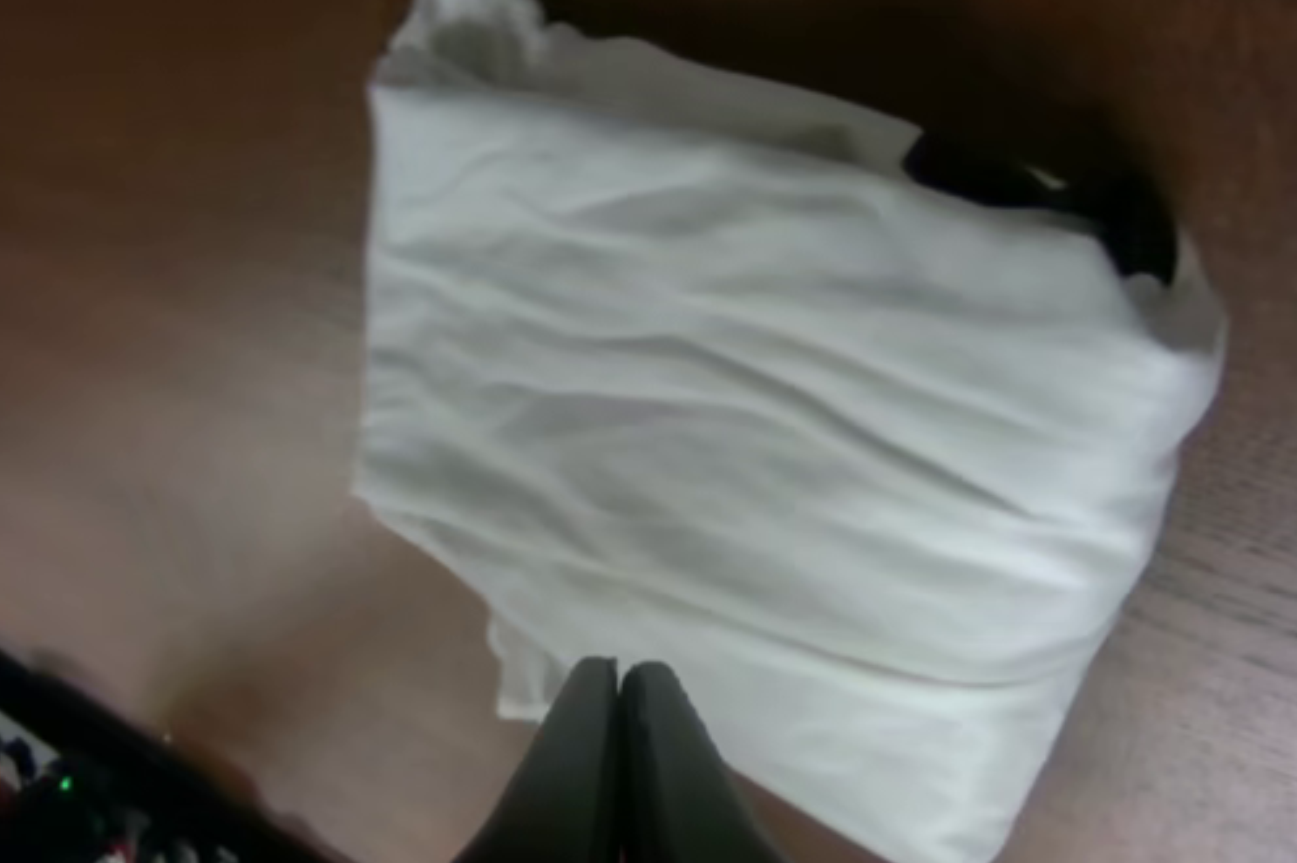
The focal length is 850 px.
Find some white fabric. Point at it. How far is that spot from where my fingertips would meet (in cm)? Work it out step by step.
Where the fingertips would meet: at (618, 704), depth ≈ 9.5 cm
White fabric: at (788, 404), depth ≈ 18.4 cm
Forward = object depth - fingertip depth = 18.4 - 9.5 = 8.9 cm
Right of the fingertips ≈ 3.7 cm
Down from the fingertips ≈ -3.2 cm
Straight-line distance = √(forward² + right² + down²) = √(8.9² + 3.7² + (-3.2)²) = 10.2 cm
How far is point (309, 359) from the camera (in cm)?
33.0
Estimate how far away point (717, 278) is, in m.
0.184
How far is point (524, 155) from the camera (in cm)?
20.5
